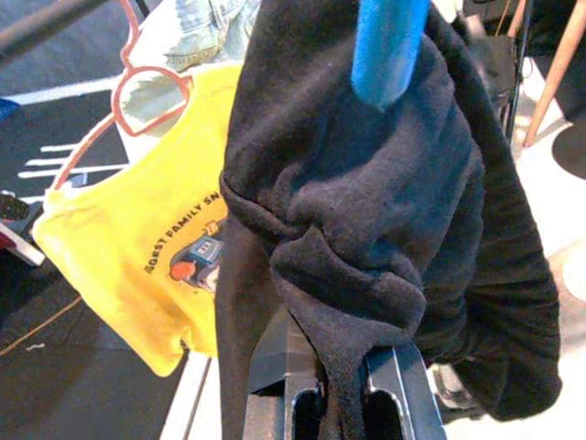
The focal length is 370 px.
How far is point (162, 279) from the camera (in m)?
0.49
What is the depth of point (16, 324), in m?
1.09
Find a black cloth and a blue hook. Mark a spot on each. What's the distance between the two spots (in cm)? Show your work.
Black cloth: pixel (367, 229), depth ≈ 7.1 cm
Blue hook: pixel (390, 45), depth ≈ 6.4 cm
Offset in the image plane ≈ 3.3 cm
Depth offset = 7.1 - 6.4 = 0.7 cm
Total distance = sqrt(offset in the image plane^2 + depth offset^2) = sqrt(3.3^2 + 0.7^2) = 3.4 cm
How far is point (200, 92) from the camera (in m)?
0.42
